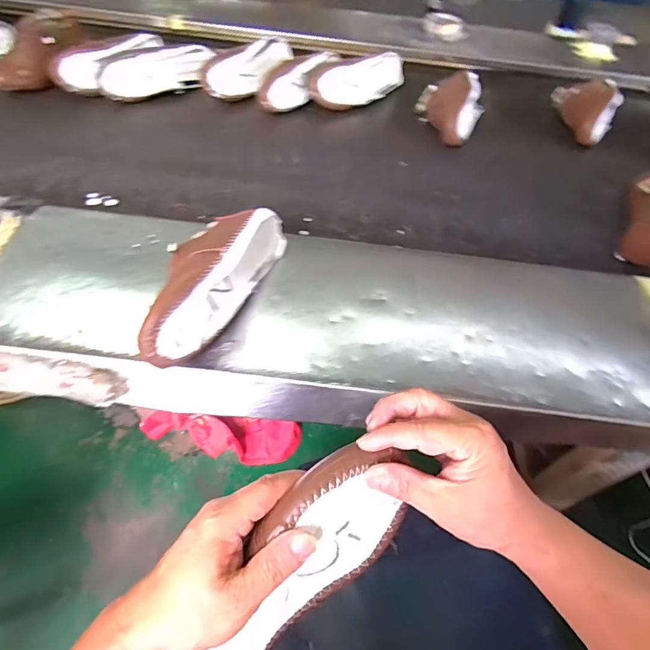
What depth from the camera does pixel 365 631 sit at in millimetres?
460

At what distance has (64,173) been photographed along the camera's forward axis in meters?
0.669

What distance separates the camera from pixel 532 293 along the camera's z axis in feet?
1.764

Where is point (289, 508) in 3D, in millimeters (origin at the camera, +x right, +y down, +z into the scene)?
(-24, 127, 300)

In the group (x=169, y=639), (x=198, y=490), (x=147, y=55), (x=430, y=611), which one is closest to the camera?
(x=169, y=639)

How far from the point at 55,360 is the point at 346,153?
21.80 inches

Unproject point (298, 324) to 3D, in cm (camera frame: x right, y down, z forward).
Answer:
(-3.0, -0.1, 49.5)

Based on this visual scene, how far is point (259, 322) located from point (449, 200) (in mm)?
399

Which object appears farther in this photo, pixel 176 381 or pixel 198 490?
pixel 198 490

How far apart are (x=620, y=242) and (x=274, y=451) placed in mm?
823

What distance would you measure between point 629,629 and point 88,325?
21.18 inches

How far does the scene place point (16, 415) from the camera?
3.345ft

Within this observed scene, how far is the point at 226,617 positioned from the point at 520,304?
0.448 m

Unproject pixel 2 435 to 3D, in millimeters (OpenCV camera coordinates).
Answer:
(-749, 257, 1007)

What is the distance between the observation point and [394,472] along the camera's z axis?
29.8cm

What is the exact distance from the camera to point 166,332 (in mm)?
401

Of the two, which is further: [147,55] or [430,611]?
[147,55]

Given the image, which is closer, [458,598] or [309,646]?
[309,646]

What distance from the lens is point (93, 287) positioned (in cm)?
50.9

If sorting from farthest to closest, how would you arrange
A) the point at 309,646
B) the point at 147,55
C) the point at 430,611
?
the point at 147,55 → the point at 430,611 → the point at 309,646

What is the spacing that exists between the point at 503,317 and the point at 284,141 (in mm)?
493

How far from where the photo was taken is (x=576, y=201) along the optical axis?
0.765 meters

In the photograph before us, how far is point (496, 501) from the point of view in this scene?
0.281m
